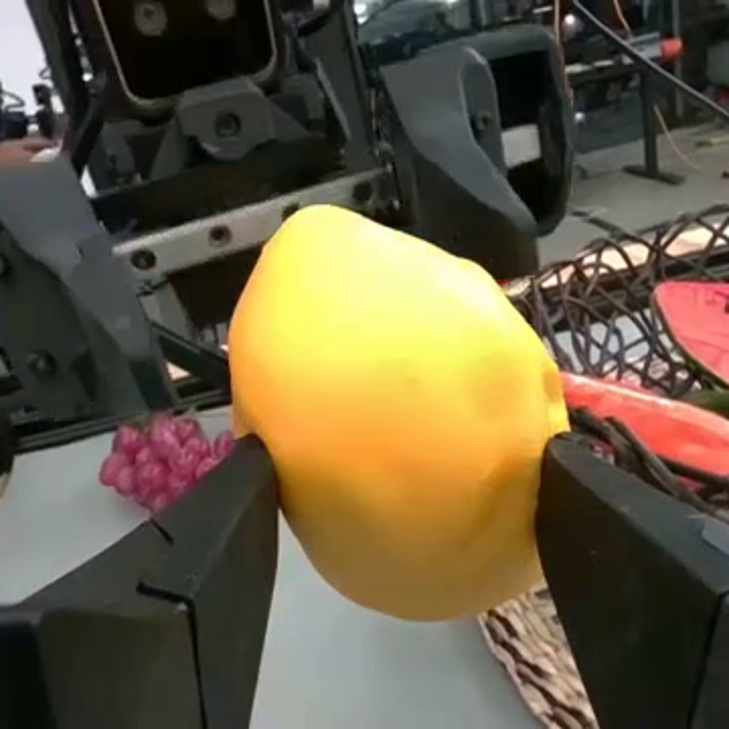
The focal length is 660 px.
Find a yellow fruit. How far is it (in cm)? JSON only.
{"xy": [395, 377], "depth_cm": 9.6}
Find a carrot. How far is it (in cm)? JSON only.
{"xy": [693, 436], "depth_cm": 23.1}
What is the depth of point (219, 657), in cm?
7.0
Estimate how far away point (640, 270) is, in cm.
39.0
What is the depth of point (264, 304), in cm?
10.4
